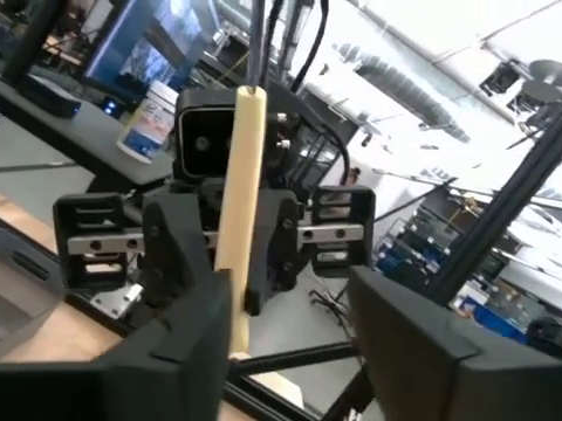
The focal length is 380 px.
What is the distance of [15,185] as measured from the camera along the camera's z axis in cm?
256.7

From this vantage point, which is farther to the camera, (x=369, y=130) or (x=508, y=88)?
(x=369, y=130)

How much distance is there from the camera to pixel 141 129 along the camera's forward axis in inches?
39.65

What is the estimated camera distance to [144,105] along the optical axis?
0.998 metres

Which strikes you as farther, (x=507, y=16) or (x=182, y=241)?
(x=507, y=16)

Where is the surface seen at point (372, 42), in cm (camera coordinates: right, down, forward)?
(96.4, -178.2, 410.4)

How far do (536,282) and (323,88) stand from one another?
138.15 inches

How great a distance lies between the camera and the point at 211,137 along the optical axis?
225 mm

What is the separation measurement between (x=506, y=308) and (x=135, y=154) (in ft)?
16.537

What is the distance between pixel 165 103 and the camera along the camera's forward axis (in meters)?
1.008

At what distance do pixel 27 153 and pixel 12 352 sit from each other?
338.8cm

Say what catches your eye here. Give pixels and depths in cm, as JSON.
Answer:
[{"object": "cream spatula handle", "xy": [242, 164], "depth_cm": 12.4}]

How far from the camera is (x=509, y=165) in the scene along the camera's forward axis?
441.7 centimetres

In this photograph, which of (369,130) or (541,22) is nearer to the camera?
(541,22)

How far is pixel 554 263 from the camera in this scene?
4.734 m

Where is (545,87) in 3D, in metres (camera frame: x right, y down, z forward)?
(1.433, -0.674, 2.171)

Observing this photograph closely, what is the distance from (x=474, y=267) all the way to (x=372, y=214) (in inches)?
17.06

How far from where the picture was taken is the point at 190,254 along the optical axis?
0.162 m
